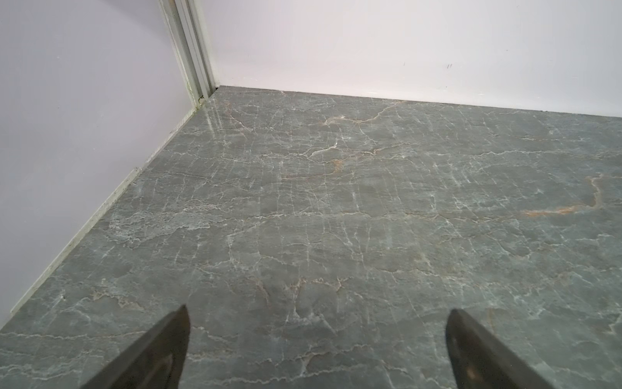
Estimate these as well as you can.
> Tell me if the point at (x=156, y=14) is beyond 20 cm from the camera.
yes
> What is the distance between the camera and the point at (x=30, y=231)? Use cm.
22.5 cm
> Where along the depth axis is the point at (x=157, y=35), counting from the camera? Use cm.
35.3 cm
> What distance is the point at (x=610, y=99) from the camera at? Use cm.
36.1 cm
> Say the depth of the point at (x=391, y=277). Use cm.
21.4 cm
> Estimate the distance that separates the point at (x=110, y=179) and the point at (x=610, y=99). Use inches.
26.1 in
